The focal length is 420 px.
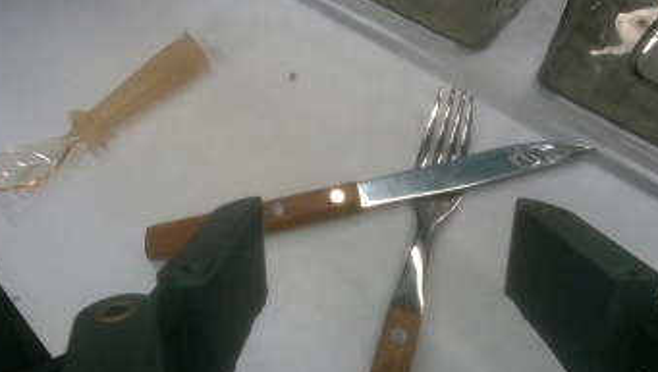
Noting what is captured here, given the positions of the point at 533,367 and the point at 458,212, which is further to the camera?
the point at 458,212

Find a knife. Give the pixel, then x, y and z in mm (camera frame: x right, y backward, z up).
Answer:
[365,195], at (17, -190, -4)

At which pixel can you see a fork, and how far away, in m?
(413, 284), 0.168 m

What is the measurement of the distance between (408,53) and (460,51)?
2.8 centimetres

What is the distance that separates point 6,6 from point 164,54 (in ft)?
0.502

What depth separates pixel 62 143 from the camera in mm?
234

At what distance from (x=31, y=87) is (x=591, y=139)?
1.012ft

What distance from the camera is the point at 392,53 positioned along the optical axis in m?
0.231

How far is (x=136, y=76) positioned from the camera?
0.759 ft

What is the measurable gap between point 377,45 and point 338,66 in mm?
26

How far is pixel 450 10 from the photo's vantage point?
0.691ft

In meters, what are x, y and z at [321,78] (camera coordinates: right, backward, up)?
(-0.004, -0.230, 0.059)

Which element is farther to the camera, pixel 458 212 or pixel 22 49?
pixel 22 49

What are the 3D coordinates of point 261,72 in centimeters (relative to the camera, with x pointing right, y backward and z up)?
(-3.7, -23.8, 6.4)

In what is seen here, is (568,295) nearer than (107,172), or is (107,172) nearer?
(568,295)

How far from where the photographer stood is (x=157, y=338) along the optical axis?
6.0 centimetres

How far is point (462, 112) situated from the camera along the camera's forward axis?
20.8 centimetres

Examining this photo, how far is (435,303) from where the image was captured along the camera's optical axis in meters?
0.168

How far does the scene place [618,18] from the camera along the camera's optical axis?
0.508 feet
